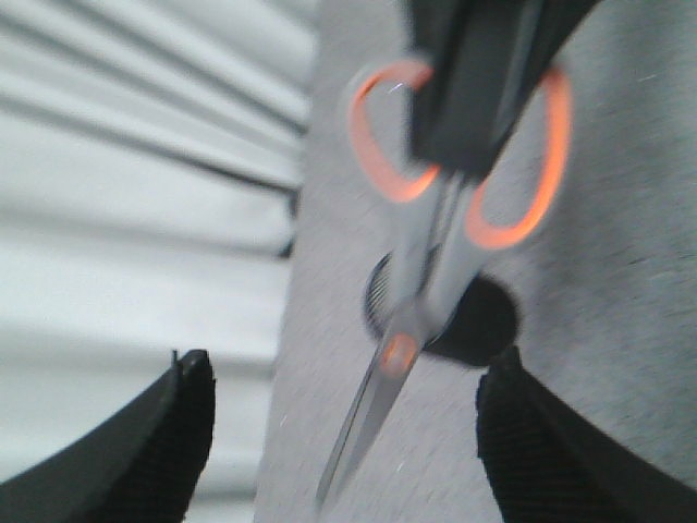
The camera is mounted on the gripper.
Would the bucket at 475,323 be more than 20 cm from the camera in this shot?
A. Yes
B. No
A

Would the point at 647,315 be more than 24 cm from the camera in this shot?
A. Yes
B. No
A

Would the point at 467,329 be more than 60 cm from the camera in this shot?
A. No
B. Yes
A

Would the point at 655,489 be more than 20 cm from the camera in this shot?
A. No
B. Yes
A

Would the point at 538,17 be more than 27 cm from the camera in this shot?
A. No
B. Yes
A

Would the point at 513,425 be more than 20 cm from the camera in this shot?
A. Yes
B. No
B

